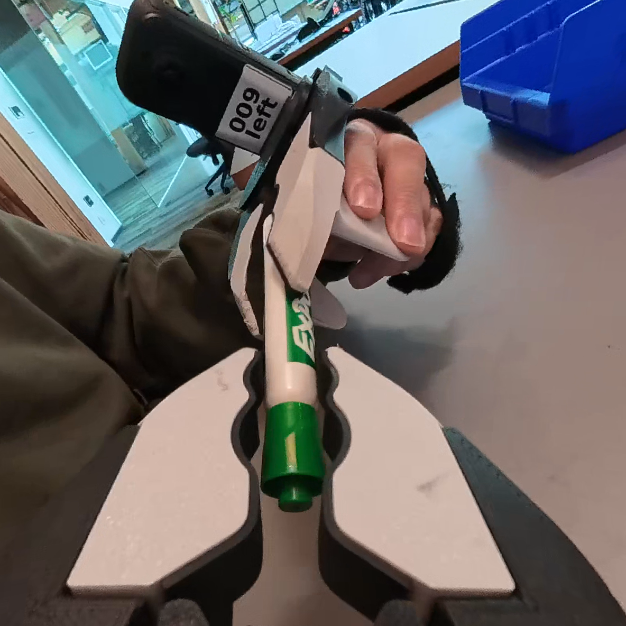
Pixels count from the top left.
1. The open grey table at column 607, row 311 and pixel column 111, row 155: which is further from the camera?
pixel column 111, row 155
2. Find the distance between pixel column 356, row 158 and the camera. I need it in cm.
19.8
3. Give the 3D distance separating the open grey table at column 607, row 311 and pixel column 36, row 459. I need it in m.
0.362
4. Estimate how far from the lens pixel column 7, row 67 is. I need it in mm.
4623
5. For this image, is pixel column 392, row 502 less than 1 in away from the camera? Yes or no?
No
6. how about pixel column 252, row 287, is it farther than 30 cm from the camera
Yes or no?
No
